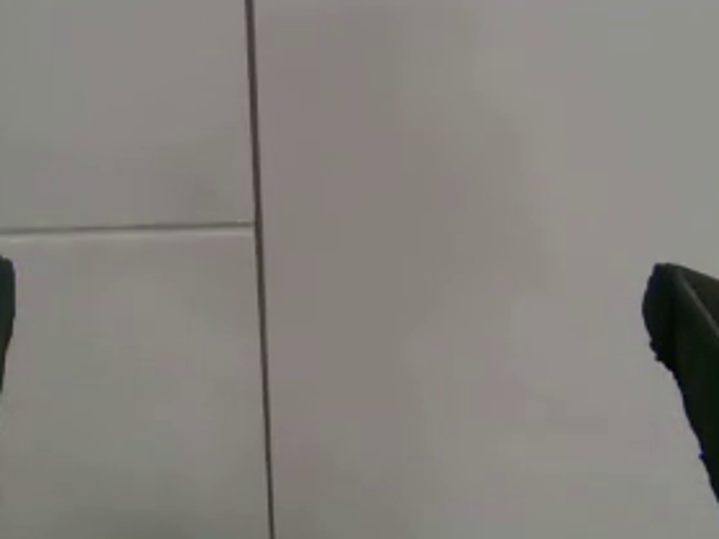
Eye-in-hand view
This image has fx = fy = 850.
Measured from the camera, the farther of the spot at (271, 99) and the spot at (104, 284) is the spot at (104, 284).
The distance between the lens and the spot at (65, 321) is thirteen inches.
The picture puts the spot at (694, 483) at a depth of eighteen inches.
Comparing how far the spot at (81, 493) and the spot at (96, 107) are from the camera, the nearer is the spot at (96, 107).
